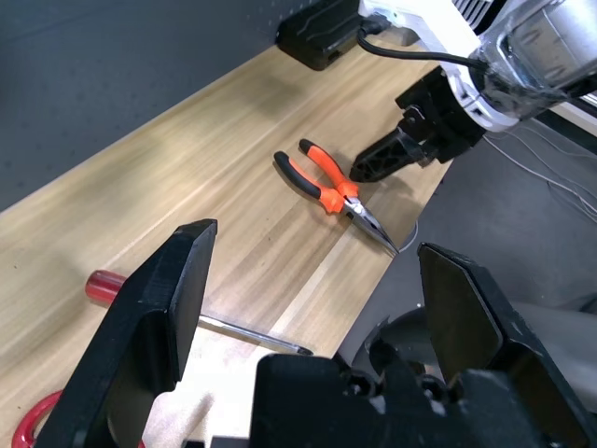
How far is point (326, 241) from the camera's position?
351 mm

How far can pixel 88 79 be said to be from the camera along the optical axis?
295mm

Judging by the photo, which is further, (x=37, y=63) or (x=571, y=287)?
(x=571, y=287)

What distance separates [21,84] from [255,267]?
0.709 ft

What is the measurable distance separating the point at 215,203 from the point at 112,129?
12.0 centimetres

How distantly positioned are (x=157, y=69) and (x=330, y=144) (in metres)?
0.197

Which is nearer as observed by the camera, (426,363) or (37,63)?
(37,63)

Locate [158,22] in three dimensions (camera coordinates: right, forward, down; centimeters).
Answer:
(-12.0, 32.0, -18.0)

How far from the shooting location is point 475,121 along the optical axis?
27.8cm

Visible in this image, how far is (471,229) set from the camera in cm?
121.8

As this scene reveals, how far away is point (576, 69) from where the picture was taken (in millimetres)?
216

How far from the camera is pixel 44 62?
259 millimetres

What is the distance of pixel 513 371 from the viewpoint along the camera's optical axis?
7.7cm

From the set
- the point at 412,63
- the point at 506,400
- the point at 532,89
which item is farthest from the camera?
the point at 412,63

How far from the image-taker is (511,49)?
23.4 cm

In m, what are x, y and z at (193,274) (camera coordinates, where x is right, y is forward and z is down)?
(-0.027, 0.099, 0.013)

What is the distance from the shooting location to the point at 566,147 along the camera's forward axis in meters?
1.598

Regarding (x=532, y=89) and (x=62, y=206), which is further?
(x=62, y=206)

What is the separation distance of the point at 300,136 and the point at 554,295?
3.681 ft

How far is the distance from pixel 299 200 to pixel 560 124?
1847mm

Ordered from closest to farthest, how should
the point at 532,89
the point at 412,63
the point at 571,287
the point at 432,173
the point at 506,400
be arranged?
1. the point at 506,400
2. the point at 532,89
3. the point at 432,173
4. the point at 412,63
5. the point at 571,287

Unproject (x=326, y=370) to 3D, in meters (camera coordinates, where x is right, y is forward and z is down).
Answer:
(0.006, 0.063, 0.025)

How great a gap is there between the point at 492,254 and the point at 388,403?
128.2 cm
